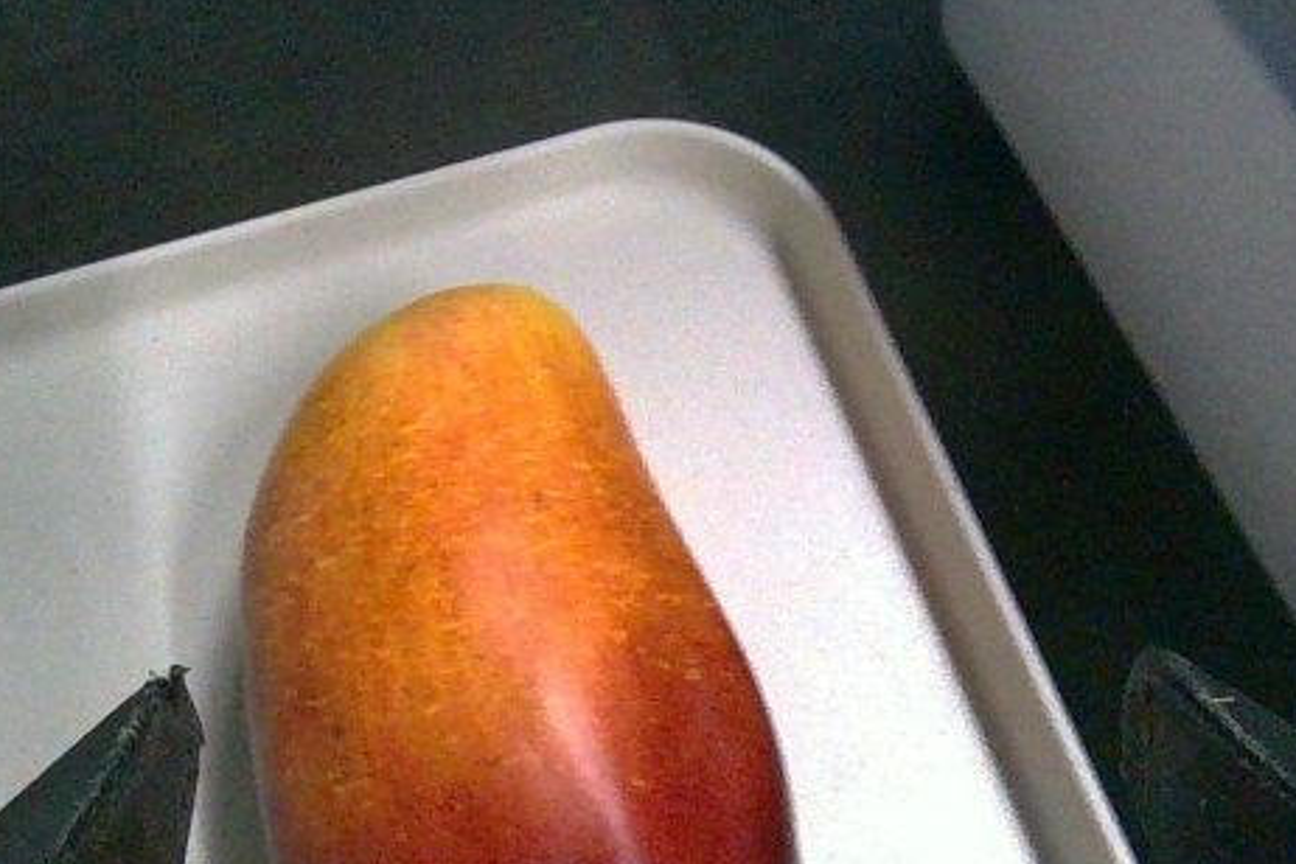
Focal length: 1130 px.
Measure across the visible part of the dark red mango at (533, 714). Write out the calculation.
True size ≈ 5.6 cm
Edge pixels: (260, 760), (753, 678)
Apparent size = √((753 - 260)² + (760 - 678)²) = 500 px
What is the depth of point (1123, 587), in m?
0.169
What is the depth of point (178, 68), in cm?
23.2
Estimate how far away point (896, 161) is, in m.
0.204
